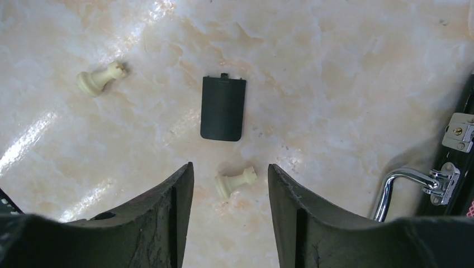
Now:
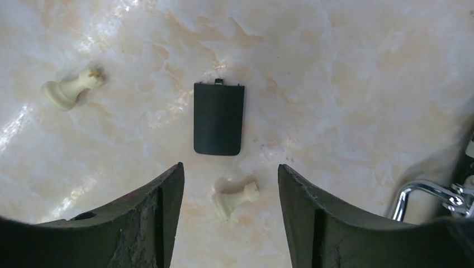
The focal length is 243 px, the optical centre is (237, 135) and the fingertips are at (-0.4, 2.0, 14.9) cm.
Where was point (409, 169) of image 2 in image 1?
[393, 159]
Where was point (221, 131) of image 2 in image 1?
[224, 119]
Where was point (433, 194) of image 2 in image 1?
[413, 180]
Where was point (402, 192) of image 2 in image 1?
[387, 181]
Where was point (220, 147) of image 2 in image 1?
[224, 134]
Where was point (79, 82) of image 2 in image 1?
[107, 73]
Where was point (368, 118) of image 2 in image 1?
[354, 111]
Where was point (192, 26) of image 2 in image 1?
[203, 29]
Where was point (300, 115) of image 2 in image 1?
[294, 107]
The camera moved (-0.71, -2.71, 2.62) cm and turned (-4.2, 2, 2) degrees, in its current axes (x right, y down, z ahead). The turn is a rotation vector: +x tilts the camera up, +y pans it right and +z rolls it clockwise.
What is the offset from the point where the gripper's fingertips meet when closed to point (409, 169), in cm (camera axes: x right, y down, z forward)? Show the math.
Same point in image 1: (393, 159)
Lens distortion: small
Without the rotation = (393, 159) rotated by (4.2, -2, -2) degrees = (381, 136)
Parallax in y = 136 - 169 = -33 px
Pixels from centre = 136 - 135 = 1 px
Depth = (focal length · move down - pixels from centre · move ahead) / parallax = (243 · (-2.71) - 1 · 2.62) / (-33) = (-658.53 - 2.62) / (-33) = -661.15 / (-33) = 20.0 cm
Right of the camera ≈ 14.4 cm
Down from the camera ≈ 2.8 cm
From the fingertips = (right, down, depth) - fingertips = (14.4, 2.8, 20.0) - (-0.4, 2.0, 14.9) = (14.8, 0.8, 5.1) cm
Is that point where the fingertips would close? no
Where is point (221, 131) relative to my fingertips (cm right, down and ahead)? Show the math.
Same point in image 1: (224, 119)
Lens distortion: small
Without the rotation = (224, 119) rotated by (4.2, -2, -2) degrees = (214, 102)
Parallax in y = 102 - 131 = -29 px
Pixels from centre = 102 - 135 = -33 px
Depth = (focal length · move down - pixels from centre · move ahead) / parallax = (243 · (-2.71) - (-33) · 2.62) / (-29) = (-658.53 - (-86.46)) / (-29) = -572.07 / (-29) = 19.7 cm
Right of the camera = (x - centre x) · depth / focal length = (221 - 237) · 19.7 / 243 = -1.3 cm
Down from the camera = (y - centre y) · depth / focal length = (131 - 135) · 19.7 / 243 = -0.3 cm
From the fingertips = (right, down, depth) - fingertips = (-1.3, -0.3, 19.7) - (-0.4, 2.0, 14.9) = (-0.9, -2.3, 4.8) cm
Is that point where the fingertips would close? no
